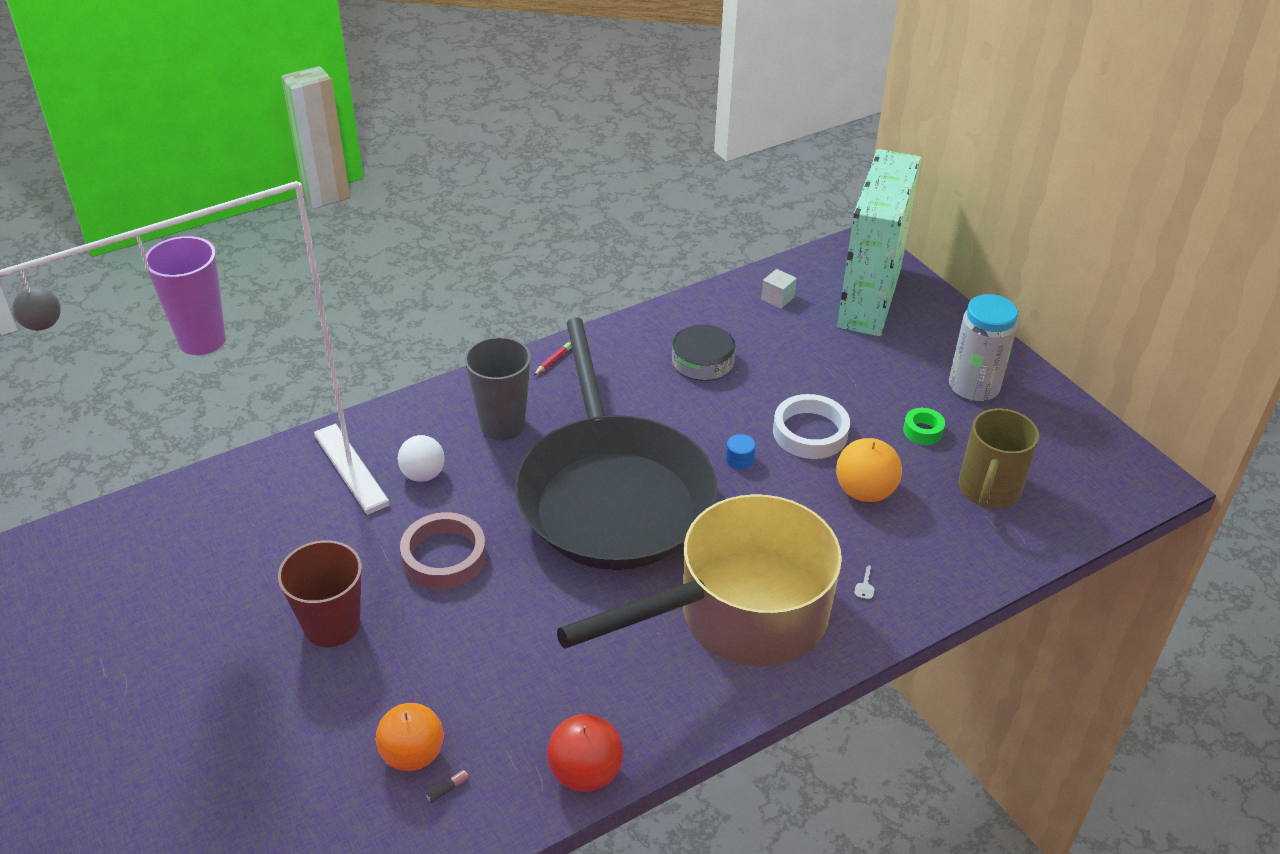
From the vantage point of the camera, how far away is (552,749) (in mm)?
1297

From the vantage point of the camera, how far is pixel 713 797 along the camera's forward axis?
7.652ft

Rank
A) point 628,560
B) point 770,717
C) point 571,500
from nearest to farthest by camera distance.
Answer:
point 770,717 → point 628,560 → point 571,500

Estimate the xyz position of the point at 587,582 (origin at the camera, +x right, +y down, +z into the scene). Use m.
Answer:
(-0.060, 0.178, 1.521)

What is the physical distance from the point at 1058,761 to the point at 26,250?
2.837m

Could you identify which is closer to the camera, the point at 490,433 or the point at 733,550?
the point at 733,550

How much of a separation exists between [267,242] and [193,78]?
453 millimetres

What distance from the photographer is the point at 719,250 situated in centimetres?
353.4

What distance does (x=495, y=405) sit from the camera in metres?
1.640

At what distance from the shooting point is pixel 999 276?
184.7cm

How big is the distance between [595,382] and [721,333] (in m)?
0.209

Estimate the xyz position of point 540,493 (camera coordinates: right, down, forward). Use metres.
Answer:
(-0.121, 0.081, 1.614)

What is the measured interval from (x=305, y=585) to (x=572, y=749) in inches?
14.71

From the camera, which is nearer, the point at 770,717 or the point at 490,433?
the point at 770,717

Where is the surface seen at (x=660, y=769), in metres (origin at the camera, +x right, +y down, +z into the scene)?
(0.021, 0.347, 1.343)

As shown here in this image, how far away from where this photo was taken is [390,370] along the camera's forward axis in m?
3.156

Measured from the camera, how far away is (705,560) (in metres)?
1.530

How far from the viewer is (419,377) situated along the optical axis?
123.59 inches

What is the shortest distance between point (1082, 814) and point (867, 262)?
1.004 m

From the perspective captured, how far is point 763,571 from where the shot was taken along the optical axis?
153.2 cm

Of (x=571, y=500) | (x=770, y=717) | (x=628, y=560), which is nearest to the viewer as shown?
(x=770, y=717)

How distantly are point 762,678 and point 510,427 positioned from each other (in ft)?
1.546
